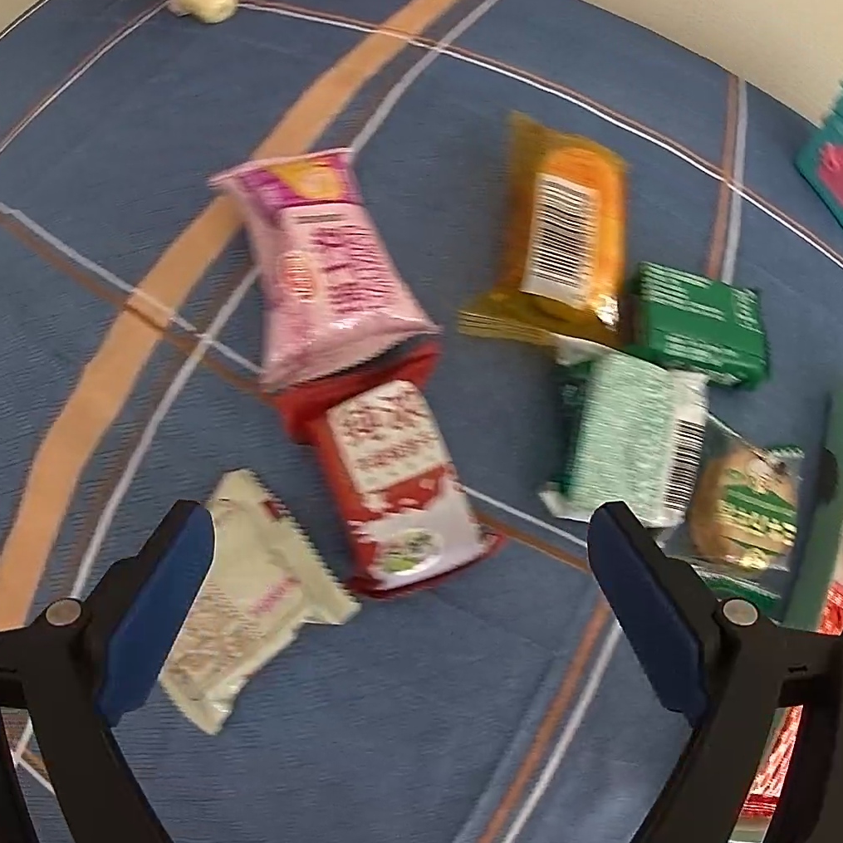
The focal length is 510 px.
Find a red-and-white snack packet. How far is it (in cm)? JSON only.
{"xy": [399, 495], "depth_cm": 16.2}
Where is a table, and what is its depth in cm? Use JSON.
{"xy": [66, 196], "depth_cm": 22.9}
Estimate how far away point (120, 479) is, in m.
0.18
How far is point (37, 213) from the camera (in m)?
0.23
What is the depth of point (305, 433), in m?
0.17
